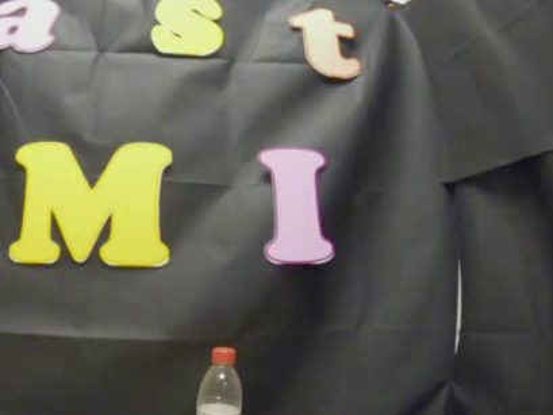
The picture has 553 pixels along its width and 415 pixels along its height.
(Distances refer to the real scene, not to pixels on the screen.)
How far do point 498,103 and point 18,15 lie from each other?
1.25 meters

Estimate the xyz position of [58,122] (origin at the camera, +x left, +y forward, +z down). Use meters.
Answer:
(0.489, 0.903, -0.241)

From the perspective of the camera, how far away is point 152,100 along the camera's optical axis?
0.98 metres

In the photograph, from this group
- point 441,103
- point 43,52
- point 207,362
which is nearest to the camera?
point 207,362

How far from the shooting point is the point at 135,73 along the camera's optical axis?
989 millimetres

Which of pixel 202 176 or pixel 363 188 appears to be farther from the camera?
pixel 363 188

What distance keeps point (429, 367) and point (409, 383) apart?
6.7 cm

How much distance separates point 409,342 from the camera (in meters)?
0.97

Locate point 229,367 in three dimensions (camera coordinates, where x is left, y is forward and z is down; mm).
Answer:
(58, 546, 244)

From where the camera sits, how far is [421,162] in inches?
42.36

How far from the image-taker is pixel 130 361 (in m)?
0.81

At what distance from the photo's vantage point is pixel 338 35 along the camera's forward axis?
1.16 m

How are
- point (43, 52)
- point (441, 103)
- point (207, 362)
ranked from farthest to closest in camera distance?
point (441, 103)
point (43, 52)
point (207, 362)

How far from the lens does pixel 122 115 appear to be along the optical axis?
95.4 cm

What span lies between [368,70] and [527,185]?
551 mm

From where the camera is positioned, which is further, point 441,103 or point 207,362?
point 441,103

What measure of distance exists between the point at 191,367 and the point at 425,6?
1.30 metres

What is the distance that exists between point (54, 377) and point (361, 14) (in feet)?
4.53

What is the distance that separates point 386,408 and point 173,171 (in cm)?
81.7

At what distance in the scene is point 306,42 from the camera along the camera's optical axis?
1.12 meters

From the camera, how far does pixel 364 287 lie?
3.270 ft

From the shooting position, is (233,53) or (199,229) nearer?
(199,229)

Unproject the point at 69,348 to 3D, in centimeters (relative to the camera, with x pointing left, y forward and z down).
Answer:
(41.8, 77.7, 32.9)
